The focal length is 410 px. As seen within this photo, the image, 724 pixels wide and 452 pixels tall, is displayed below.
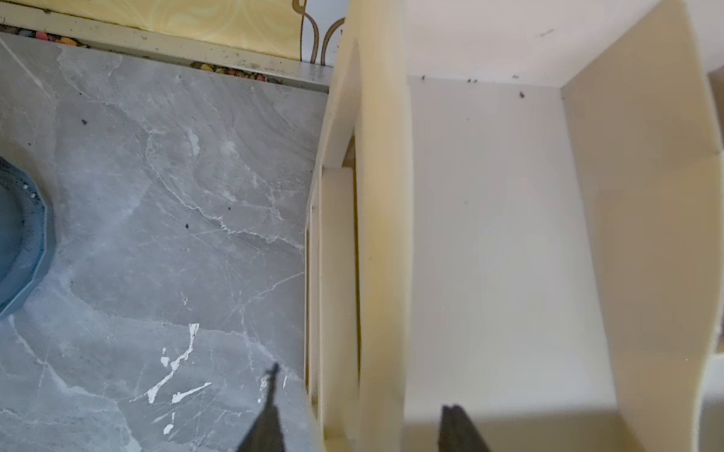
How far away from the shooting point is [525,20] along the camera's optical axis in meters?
0.137

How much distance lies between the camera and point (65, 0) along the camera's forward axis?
1.159ft

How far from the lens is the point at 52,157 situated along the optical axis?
33.1cm

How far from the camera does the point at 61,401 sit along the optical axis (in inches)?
11.90

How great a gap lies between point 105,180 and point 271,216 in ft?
0.461

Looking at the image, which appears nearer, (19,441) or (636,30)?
(636,30)

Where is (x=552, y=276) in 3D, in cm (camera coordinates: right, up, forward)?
(7.8, -1.9, 16.7)

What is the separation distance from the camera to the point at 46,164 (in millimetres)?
328

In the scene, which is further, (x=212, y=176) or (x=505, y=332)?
(x=212, y=176)

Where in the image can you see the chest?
(382, 225)

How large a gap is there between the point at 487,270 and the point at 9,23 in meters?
0.451

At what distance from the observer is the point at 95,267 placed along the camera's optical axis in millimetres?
322

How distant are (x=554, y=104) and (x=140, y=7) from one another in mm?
365

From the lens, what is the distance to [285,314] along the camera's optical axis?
0.344 m

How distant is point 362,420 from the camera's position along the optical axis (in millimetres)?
90

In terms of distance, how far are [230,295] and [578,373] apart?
0.862 feet

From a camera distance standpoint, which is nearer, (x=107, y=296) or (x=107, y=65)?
(x=107, y=296)

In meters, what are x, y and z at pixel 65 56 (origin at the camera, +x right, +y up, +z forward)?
(-0.264, 0.142, 0.348)
